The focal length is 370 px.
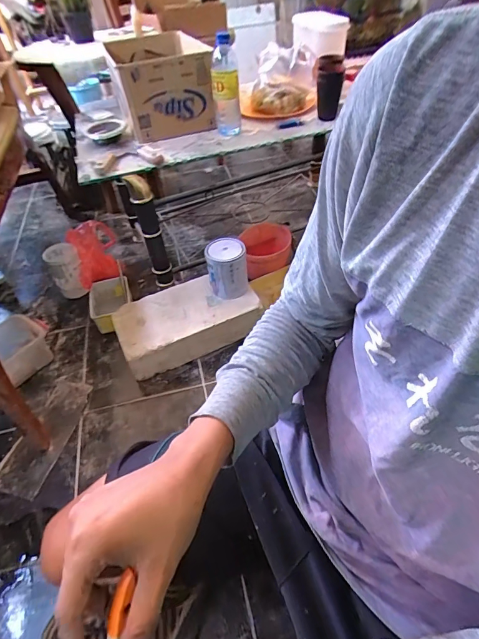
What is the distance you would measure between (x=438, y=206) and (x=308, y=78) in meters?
0.93

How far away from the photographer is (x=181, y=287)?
104.1 centimetres

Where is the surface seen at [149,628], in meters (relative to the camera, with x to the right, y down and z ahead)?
(-0.059, 0.204, 0.246)

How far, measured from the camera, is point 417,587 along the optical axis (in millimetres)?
367

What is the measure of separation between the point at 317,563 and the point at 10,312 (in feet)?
3.98

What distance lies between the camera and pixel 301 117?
94.5cm

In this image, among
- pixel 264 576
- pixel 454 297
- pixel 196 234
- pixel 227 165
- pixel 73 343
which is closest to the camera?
pixel 454 297

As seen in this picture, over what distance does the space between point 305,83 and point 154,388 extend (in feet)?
2.87

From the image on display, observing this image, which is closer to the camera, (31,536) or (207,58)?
(31,536)

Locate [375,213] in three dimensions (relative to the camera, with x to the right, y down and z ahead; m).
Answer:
(0.089, -0.069, 0.244)

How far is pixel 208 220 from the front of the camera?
4.567ft

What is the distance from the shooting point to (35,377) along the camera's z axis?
997 millimetres

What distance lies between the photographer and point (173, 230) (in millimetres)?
1398

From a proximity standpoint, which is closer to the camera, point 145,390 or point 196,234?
point 145,390

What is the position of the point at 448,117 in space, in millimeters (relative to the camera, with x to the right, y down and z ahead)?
(111, -107, 197)

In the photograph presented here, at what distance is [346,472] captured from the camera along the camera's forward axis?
37.6cm

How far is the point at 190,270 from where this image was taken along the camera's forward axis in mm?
1182

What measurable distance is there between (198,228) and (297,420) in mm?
1094

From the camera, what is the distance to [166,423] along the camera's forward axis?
87.3 cm

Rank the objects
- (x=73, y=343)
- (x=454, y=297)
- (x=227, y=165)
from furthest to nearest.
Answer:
1. (x=227, y=165)
2. (x=73, y=343)
3. (x=454, y=297)

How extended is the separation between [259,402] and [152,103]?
0.85 m

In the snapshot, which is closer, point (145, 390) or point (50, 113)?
point (145, 390)

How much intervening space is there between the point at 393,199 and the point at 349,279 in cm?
7.2
